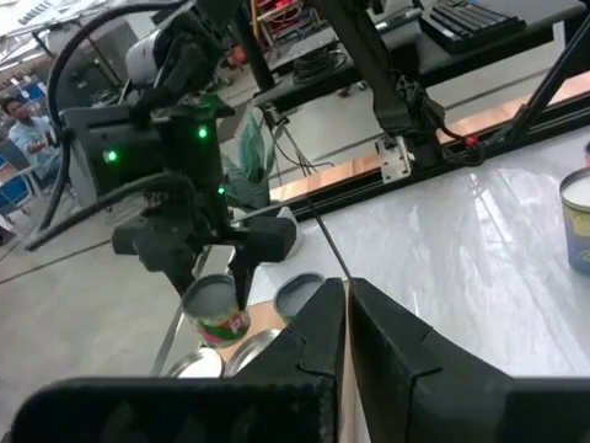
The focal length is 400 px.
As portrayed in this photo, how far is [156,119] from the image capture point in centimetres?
33.9

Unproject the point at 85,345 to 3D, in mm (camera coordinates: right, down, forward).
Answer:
(-1344, 794, 2581)

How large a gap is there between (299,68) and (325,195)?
1.499 feet

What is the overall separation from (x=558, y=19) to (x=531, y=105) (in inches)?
16.03

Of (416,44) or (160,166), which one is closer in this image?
(160,166)

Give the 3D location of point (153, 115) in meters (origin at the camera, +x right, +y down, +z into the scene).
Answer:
(-0.121, -0.090, 0.343)

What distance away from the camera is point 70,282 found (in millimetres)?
3490

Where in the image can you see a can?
[216, 311]

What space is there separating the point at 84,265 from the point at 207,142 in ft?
12.471

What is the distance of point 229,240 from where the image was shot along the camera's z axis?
0.392 m

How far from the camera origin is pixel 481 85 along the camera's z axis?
104.64 inches

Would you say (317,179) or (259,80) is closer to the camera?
(317,179)

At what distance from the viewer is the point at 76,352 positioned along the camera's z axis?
8.398 feet

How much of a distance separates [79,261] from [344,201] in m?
3.763

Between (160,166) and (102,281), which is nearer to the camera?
(160,166)

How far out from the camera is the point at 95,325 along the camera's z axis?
8.943ft

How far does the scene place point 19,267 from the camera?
4.355 metres

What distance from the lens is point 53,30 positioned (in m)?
4.958
